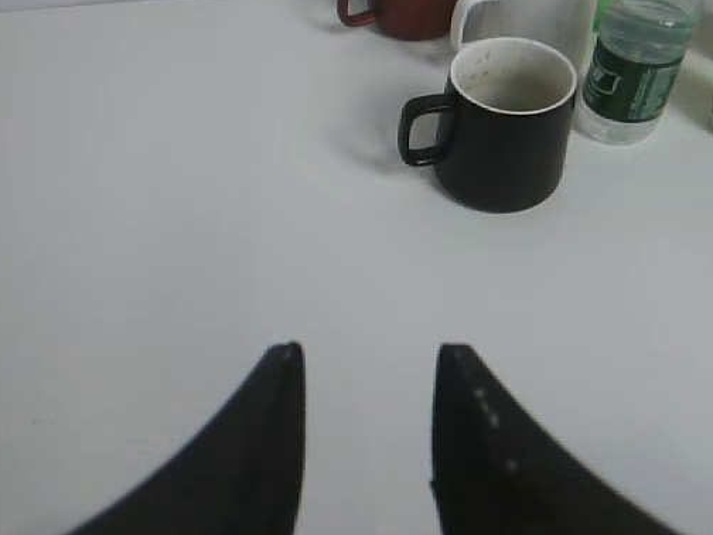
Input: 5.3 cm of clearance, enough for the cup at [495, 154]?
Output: nope
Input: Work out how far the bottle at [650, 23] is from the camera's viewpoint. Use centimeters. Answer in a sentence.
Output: In camera coordinates, the bottle at [650, 23] has a depth of 45.3 cm.
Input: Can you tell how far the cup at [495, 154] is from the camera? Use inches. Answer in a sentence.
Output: The cup at [495, 154] is at a depth of 17.5 in.
